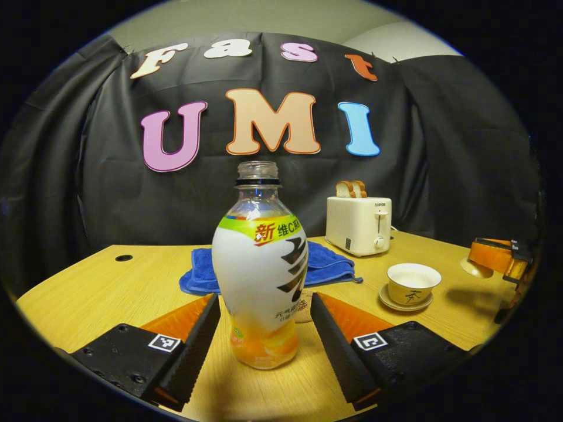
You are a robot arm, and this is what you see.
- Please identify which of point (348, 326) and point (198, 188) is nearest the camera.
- Point (348, 326)
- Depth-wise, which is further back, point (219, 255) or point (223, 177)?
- Point (223, 177)
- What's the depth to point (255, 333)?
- 10.7 cm
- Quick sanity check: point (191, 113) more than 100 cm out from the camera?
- No
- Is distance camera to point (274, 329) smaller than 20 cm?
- Yes
